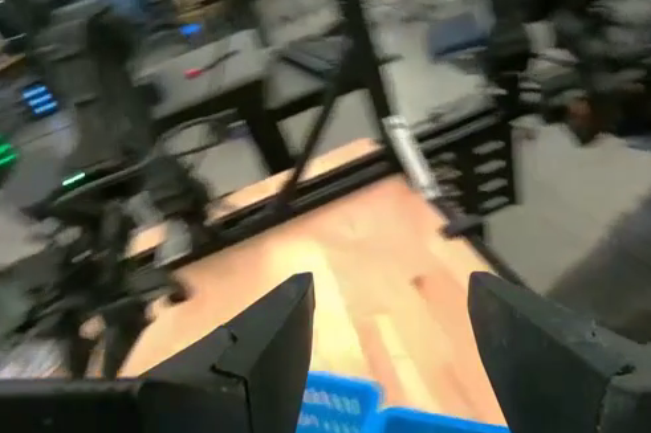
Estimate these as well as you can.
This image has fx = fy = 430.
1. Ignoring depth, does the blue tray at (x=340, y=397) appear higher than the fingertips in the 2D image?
no
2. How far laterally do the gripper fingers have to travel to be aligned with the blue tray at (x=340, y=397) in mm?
18 mm left
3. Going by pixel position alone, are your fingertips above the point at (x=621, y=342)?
yes
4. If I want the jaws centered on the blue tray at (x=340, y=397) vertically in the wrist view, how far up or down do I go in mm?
125 mm down
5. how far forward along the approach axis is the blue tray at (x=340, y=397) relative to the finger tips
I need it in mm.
93 mm
